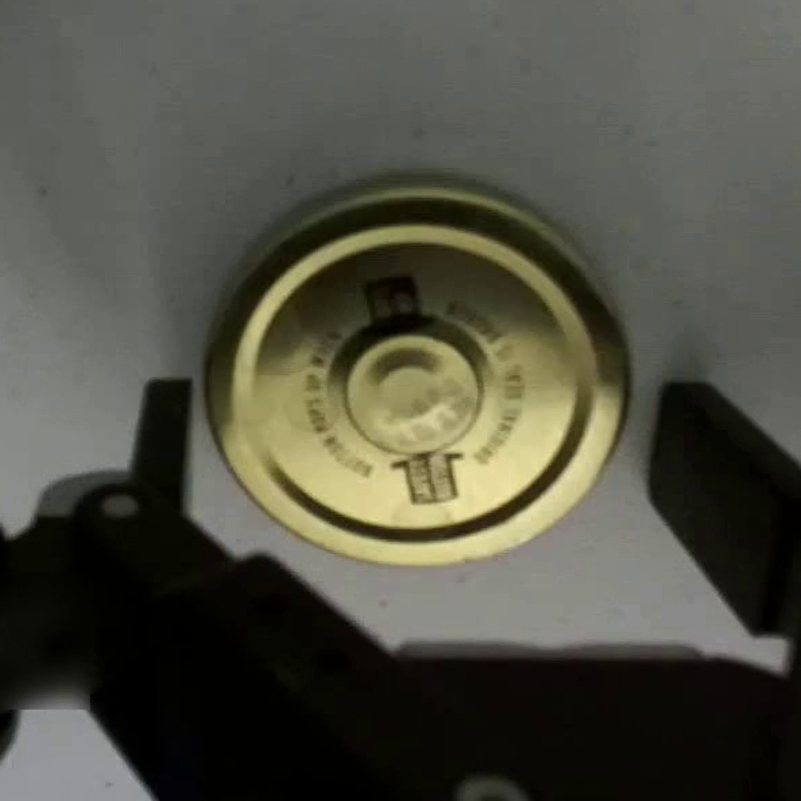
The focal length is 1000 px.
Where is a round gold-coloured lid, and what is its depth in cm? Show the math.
Pixel: (419, 375)
Opposite edges: (249, 490), (581, 268)
Apparent size = √((581 - 249)² + (490 - 268)²) = 399 px
Real size ≈ 6.3 cm
Depth = focal length × real size / apparent size = 1000 × 6.3 / 399 = 15.8 cm
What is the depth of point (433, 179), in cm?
15.4
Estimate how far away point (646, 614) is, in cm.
18.0
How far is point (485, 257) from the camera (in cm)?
14.8
